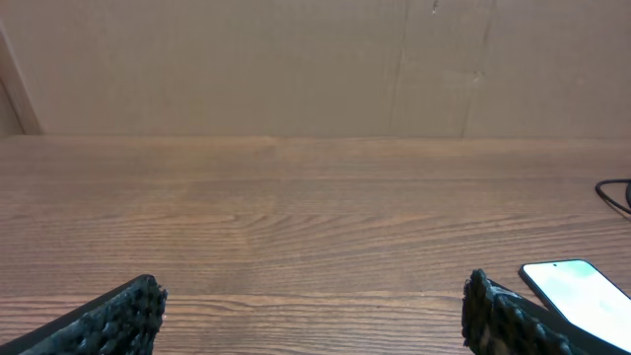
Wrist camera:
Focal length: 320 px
depth of the phone seen at [575, 290]	11.7 in
jaw alignment to the phone seen at [575, 290]	right 9.6 in; down 6.0 in
